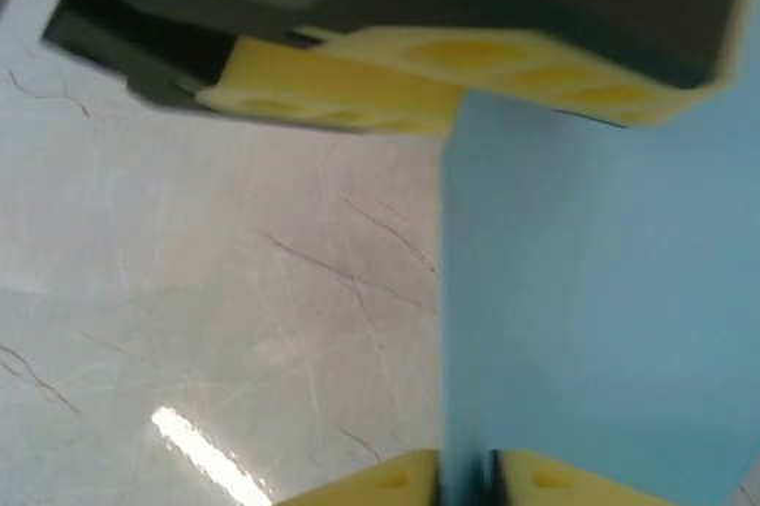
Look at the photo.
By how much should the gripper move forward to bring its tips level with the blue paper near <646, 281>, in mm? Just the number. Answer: 45
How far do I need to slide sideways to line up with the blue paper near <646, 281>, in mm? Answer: right: 39
